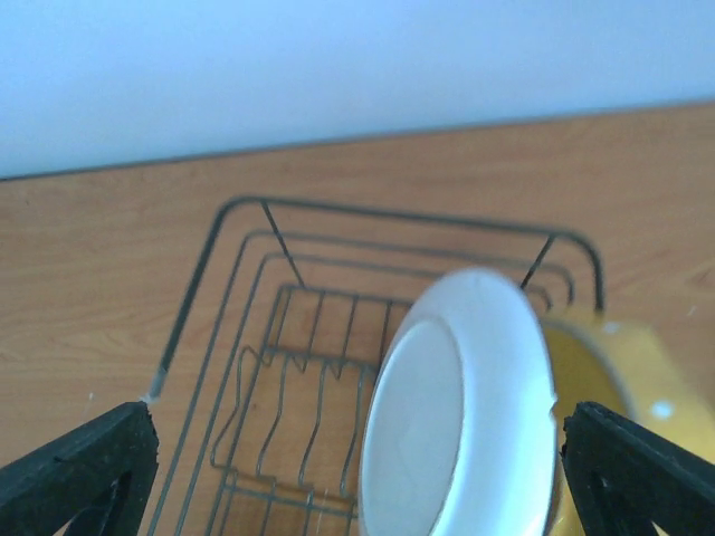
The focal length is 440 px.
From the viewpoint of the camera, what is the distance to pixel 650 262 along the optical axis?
375 mm

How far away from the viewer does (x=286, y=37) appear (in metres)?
0.37

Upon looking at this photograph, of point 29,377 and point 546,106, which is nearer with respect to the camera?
point 29,377

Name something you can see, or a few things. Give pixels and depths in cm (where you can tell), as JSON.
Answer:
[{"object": "orange dotted plate", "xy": [620, 374], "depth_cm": 18.7}, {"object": "wire dish rack", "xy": [335, 208]}]

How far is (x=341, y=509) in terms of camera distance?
325 millimetres

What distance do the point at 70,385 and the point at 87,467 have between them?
0.39m

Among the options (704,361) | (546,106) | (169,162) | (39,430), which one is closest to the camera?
(704,361)

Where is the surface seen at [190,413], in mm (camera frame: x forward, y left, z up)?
(365, 137, -121)

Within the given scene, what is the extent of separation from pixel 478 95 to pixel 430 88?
0.164ft

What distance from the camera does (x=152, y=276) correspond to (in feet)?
1.41

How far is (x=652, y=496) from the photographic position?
68 mm

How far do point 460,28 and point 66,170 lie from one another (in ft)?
1.51

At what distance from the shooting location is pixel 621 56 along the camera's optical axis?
39.4cm

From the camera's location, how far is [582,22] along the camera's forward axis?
0.36m

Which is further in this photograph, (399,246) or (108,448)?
(399,246)

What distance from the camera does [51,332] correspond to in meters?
0.42

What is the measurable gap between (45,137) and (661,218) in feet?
2.03

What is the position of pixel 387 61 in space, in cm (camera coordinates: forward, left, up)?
(39.3, -3.0, 18.7)
